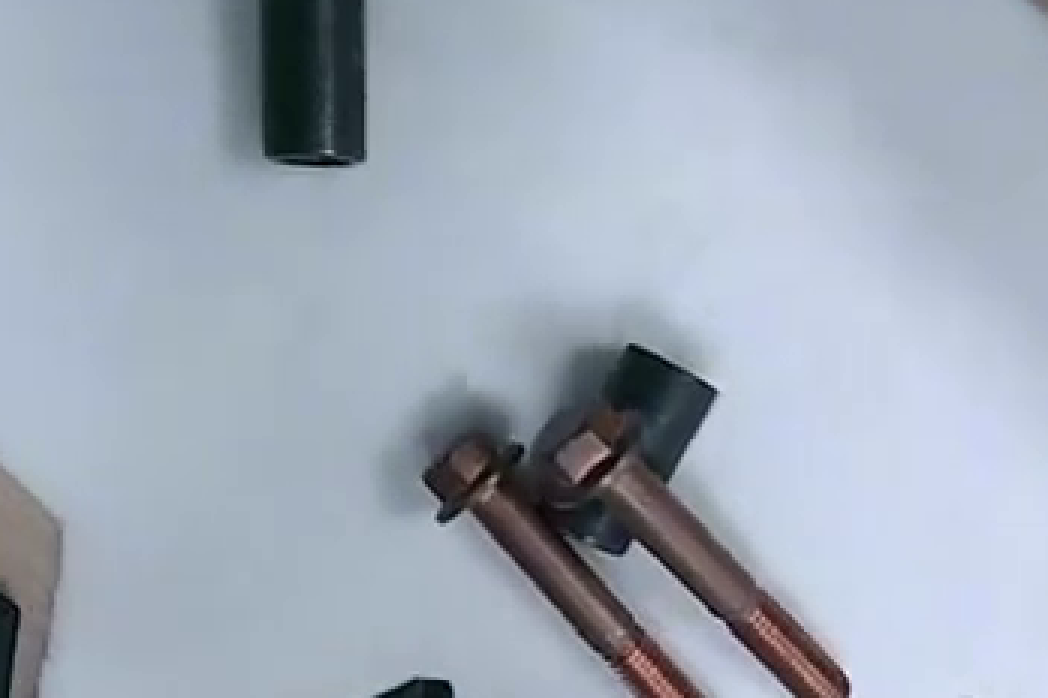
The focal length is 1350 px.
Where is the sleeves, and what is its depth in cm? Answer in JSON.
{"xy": [320, 52], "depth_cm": 21.8}
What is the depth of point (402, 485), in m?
0.24
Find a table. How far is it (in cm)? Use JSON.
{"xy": [817, 85], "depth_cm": 22.5}
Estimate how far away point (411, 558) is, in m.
0.24
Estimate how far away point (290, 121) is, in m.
0.22
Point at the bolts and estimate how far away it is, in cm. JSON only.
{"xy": [591, 603], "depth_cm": 23.0}
